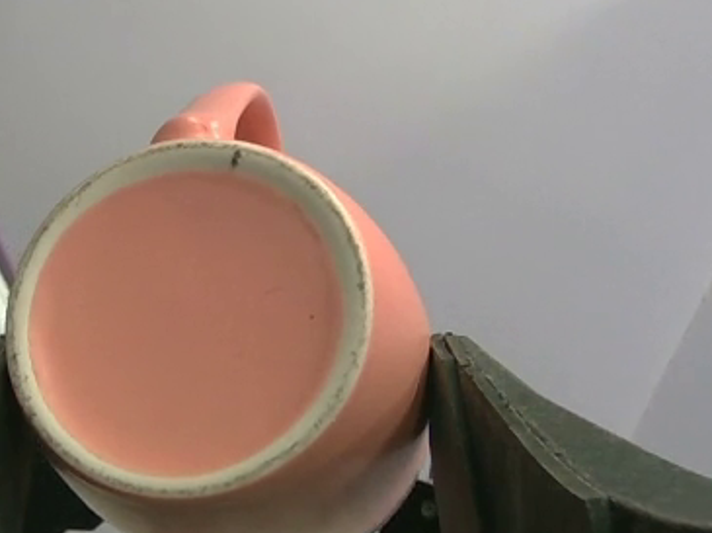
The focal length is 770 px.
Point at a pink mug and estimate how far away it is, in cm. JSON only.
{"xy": [219, 327], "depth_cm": 11.3}
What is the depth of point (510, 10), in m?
0.796
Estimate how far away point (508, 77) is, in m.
0.809
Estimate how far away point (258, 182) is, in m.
0.119
